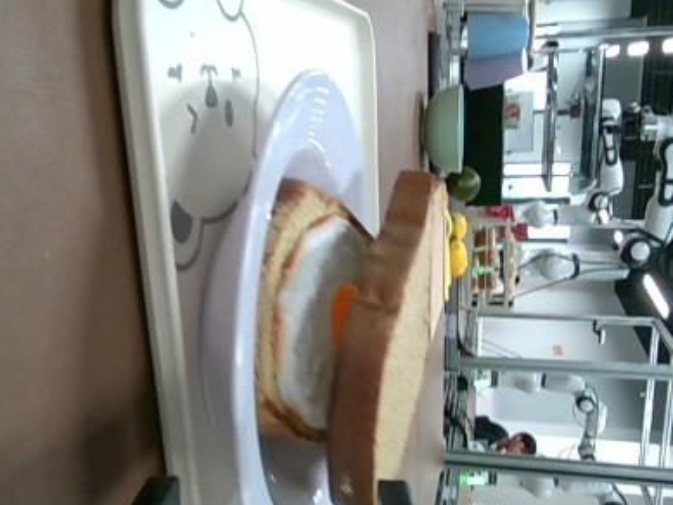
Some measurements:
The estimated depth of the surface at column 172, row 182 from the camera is 224mm.
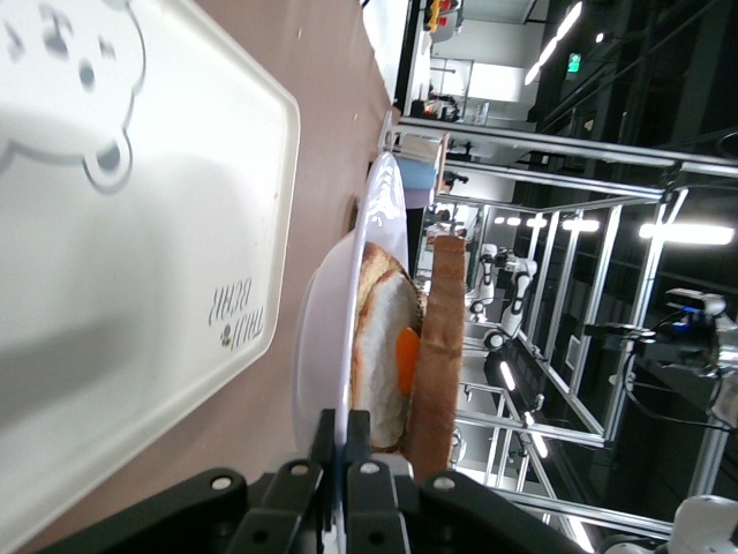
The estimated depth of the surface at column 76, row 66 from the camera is 193mm.
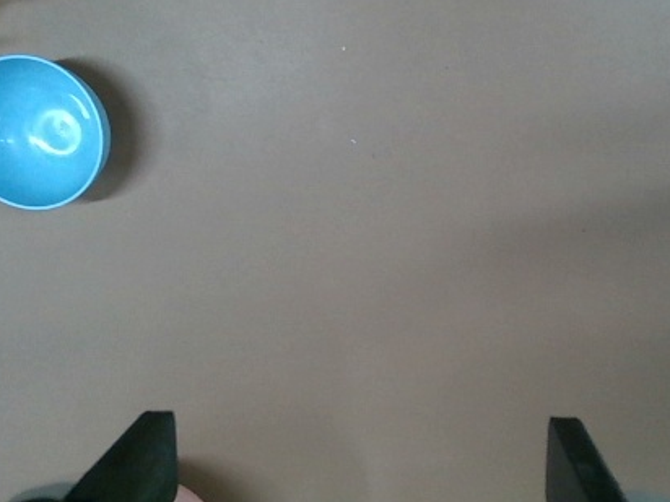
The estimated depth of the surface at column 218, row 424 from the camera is 686mm.
